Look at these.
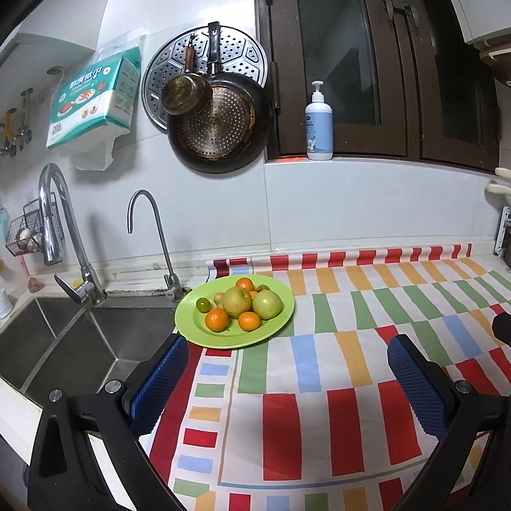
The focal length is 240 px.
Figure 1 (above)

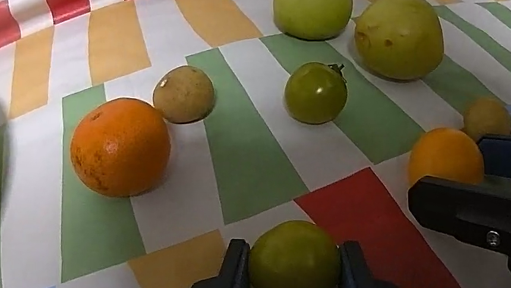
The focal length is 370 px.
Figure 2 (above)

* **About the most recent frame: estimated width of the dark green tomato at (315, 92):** 3.0 cm
